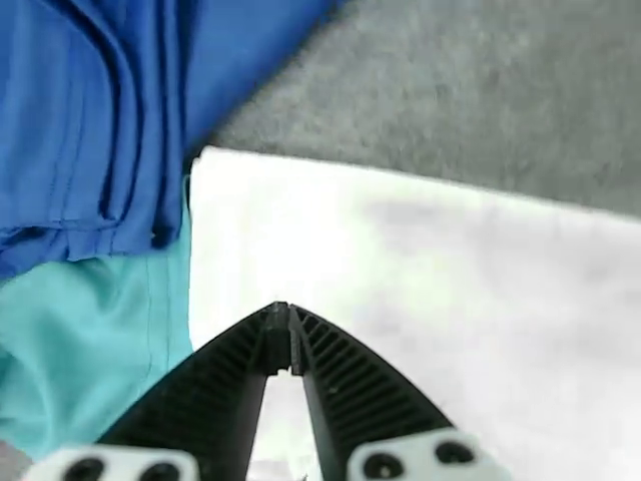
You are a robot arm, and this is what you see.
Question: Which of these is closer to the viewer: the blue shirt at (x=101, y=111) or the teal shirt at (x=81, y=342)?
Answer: The blue shirt

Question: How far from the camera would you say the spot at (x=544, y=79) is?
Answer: ~152 mm

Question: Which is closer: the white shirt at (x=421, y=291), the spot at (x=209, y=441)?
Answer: The spot at (x=209, y=441)

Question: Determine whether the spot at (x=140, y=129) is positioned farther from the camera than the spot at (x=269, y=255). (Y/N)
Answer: N

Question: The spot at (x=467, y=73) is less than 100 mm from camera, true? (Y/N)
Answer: N

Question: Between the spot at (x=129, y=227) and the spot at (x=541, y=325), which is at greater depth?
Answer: The spot at (x=541, y=325)

